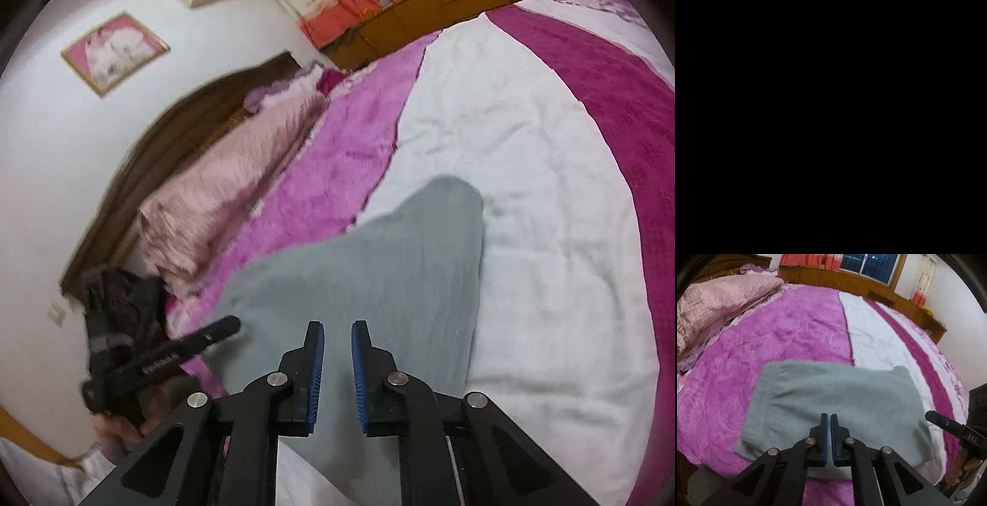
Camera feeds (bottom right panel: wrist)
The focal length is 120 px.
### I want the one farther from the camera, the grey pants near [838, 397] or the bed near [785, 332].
The bed is the farther one.

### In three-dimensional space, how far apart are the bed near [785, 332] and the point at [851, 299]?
Roughly 78.4 centimetres.

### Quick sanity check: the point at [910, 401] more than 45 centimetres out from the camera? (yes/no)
No.

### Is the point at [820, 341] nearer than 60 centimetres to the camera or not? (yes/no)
Yes.

